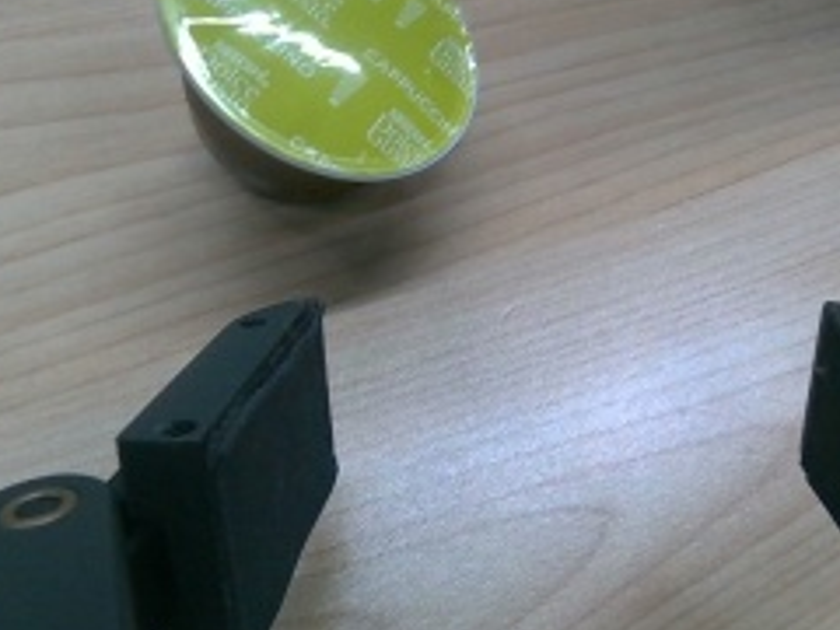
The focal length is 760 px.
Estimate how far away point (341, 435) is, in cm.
12.5
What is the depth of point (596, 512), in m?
0.125
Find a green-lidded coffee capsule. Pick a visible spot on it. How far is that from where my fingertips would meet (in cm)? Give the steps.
Where the fingertips would meet: at (590, 407), depth ≈ 11.2 cm
Green-lidded coffee capsule: at (313, 64), depth ≈ 12.0 cm
Forward = object depth - fingertip depth = 12.0 - 11.2 = 0.8 cm
Right of the fingertips ≈ -4.3 cm
Down from the fingertips ≈ -5.4 cm
Total distance = sqrt(forward^2 + right^2 + down^2) = sqrt(0.8^2 + (-4.3)^2 + (-5.4)^2) = 6.9 cm
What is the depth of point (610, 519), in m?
0.125
